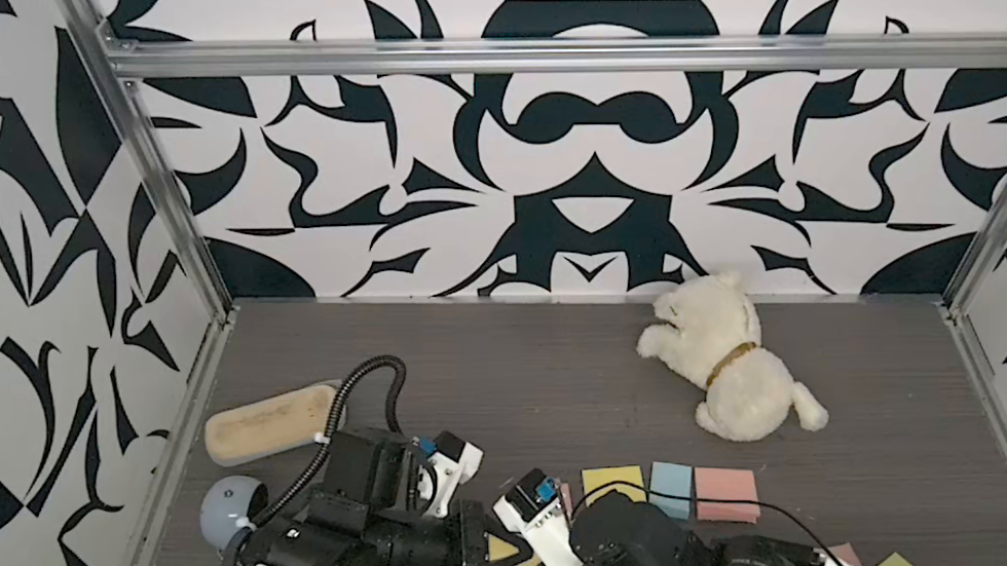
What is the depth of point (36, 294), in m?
0.840
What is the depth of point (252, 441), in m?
1.012
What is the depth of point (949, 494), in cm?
101.4
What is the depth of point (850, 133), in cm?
104.5
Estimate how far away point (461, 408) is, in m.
1.092
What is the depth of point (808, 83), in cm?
99.8
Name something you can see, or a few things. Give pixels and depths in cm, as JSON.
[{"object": "white plush dog toy", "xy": [708, 331], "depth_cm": 105.4}]
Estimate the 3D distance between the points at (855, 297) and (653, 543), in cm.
88.3
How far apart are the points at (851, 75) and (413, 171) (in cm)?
58.7
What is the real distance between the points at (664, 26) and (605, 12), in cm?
7.6
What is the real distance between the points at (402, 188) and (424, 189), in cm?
3.6
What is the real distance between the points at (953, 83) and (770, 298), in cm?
40.1
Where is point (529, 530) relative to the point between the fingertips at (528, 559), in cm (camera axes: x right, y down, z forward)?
0.6, -5.4, -13.3
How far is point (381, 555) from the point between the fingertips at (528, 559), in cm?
16.3
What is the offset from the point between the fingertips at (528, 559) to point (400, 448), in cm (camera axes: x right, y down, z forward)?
-10.4, -11.9, -11.2
